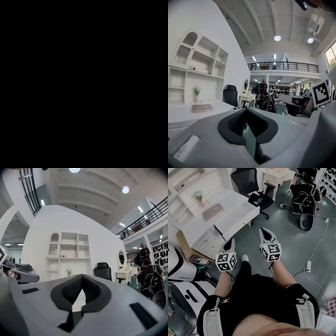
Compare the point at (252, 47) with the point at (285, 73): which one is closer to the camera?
Looks like the point at (285, 73).
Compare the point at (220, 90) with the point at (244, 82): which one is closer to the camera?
Looks like the point at (220, 90).
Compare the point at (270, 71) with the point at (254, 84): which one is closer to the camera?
Looks like the point at (270, 71).
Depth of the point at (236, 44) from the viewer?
About 1.51 m.
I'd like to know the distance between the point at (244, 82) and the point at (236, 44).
My estimate is 1.64 m.
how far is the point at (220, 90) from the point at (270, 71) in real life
approx 4.13 m
